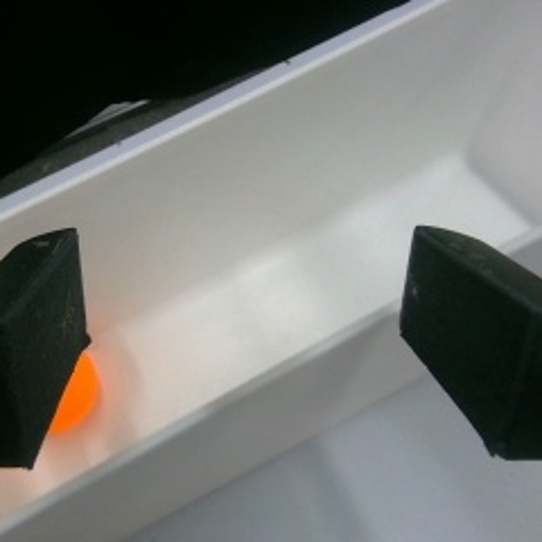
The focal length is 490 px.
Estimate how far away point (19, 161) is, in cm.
112.9
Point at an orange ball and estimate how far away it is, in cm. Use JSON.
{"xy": [77, 400], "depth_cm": 21.9}
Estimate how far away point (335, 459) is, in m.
0.195
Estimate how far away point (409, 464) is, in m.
0.188
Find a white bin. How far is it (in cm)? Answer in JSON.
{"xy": [484, 118], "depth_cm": 23.1}
